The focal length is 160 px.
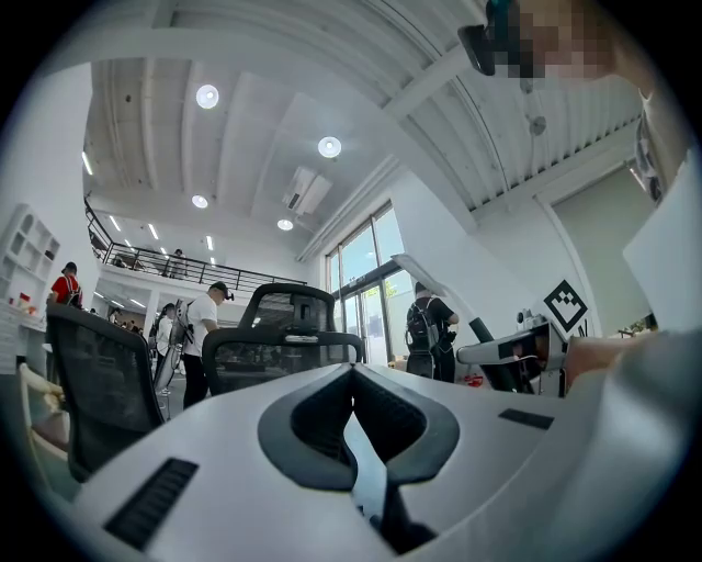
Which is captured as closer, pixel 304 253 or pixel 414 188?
pixel 414 188

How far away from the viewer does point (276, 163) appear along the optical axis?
336.2 centimetres

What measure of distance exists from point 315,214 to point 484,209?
4.424 m

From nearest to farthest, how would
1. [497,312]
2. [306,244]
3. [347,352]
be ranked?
[347,352]
[497,312]
[306,244]

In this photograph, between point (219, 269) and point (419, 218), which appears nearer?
point (419, 218)

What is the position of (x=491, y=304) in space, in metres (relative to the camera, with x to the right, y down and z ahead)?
(1.793, 0.266, 1.720)

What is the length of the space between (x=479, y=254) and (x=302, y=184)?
413.9 cm

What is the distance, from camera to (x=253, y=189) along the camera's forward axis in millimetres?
3969

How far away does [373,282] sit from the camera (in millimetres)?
3842

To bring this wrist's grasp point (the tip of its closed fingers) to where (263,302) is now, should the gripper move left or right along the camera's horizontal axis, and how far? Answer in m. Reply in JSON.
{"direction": "left", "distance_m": 0.272}

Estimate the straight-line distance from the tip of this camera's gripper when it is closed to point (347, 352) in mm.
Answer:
488

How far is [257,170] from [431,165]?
168.86 inches

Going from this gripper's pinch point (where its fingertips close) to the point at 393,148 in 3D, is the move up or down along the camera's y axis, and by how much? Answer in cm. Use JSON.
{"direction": "up", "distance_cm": 111.4}

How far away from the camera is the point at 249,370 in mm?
384

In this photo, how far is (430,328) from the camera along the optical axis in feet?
4.602

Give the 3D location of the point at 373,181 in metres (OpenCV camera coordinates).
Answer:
(0.539, -2.384, 3.495)

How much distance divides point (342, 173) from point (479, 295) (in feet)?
13.070

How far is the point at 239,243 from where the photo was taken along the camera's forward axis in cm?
464.7

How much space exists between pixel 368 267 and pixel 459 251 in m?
2.206

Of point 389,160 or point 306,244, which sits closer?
point 389,160

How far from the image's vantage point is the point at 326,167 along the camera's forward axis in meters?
3.590

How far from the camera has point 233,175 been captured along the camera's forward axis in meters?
3.412

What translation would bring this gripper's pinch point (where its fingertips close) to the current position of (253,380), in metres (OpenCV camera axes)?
(-0.279, 0.219, 0.279)

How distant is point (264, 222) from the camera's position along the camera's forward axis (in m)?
5.054

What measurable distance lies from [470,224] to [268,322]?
8.533ft

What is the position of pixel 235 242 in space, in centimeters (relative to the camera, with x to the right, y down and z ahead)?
(-364.0, -131.9, 455.8)

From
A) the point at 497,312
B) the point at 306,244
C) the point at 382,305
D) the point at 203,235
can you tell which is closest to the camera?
the point at 497,312
